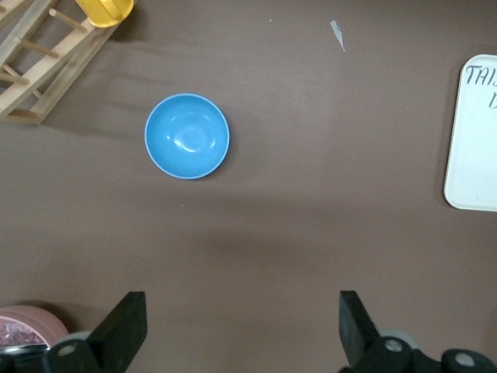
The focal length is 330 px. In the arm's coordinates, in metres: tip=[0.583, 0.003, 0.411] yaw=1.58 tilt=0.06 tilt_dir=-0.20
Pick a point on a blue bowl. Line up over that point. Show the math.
Blue bowl: pixel (188, 134)
Spot straight below the gripper: (261, 174)
Gap right in the picture ~ -0.122 m
Gap up in the picture ~ 0.074 m
Picture right, in the arm's axes = (cos(yaw), sin(yaw)) = (cos(1.58), sin(1.58)) = (-0.009, 1.000)
Picture up, in the arm's axes = (-sin(yaw), cos(yaw)) = (-1.000, -0.009)
Move = gap right * picture right + gap up * picture up = -0.122 * (-0.009, 1.000) + 0.074 * (-1.000, -0.009) = (-0.073, -0.123) m
Goal = tip + move = (0.583, 0.003) + (-0.073, -0.123) = (0.510, -0.120) m
Length of the move = sqrt((-0.073)**2 + (-0.123)**2) = 0.143 m
Lined up before the move (within 0.02 m)? 0.143 >= 0.02, so no
